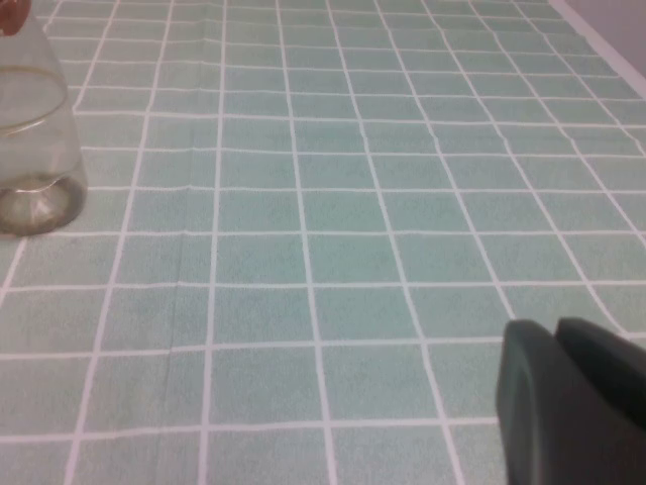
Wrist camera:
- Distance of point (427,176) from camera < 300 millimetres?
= No.
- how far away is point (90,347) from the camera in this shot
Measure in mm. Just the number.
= 275
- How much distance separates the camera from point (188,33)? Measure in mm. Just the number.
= 510
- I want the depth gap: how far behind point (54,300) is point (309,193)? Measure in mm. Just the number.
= 76
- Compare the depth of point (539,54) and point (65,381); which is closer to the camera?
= point (65,381)
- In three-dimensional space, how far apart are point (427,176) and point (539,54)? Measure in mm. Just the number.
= 224
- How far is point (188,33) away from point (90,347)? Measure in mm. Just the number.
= 325
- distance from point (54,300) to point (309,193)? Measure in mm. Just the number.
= 154
